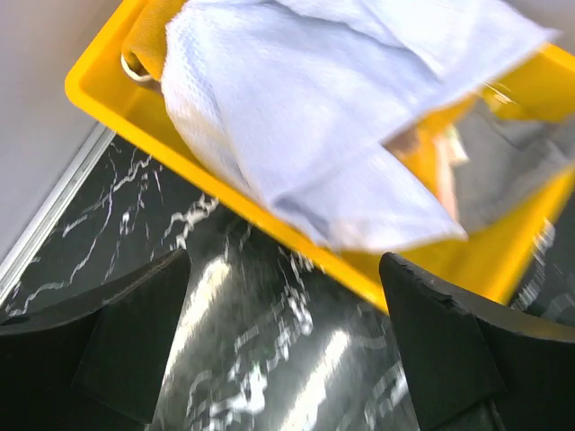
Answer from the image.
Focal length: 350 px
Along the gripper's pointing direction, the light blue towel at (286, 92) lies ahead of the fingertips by 17 centimetres.
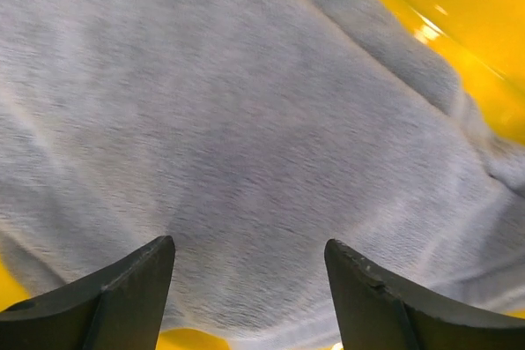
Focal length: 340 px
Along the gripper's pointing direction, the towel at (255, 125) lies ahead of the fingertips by 4 centimetres.
